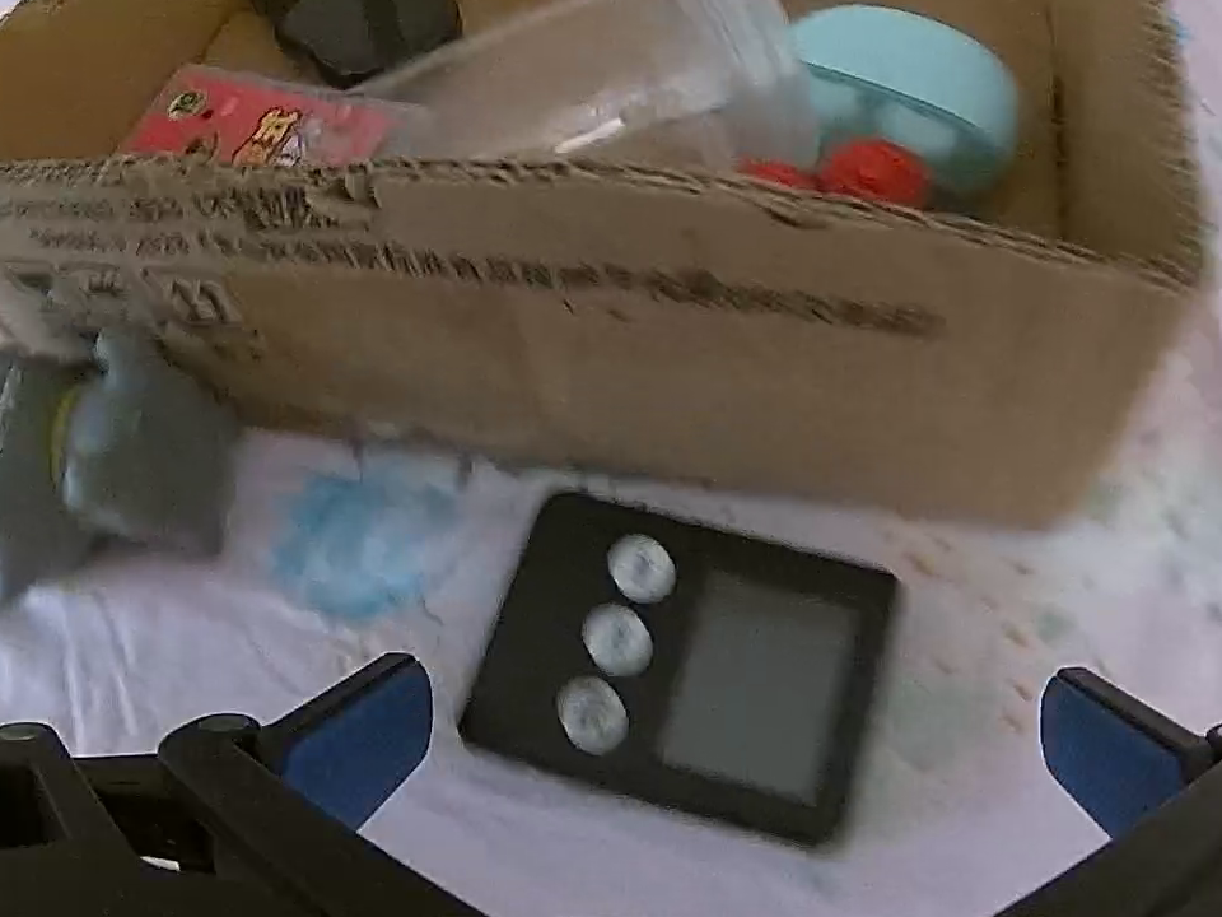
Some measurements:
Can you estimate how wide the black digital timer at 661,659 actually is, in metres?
0.066 m
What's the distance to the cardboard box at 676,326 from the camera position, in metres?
0.134 m
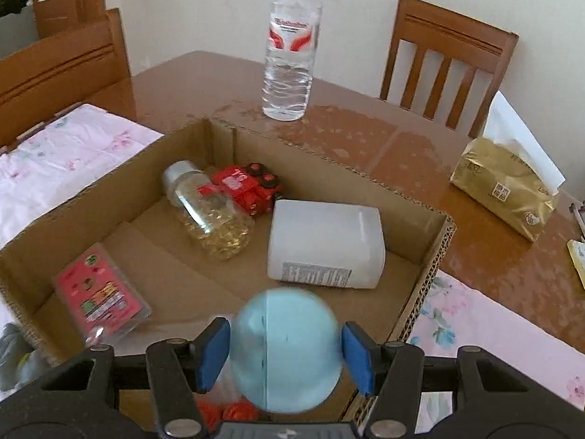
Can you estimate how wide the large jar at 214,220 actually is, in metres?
0.041 m
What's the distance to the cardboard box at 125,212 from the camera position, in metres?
0.286 m
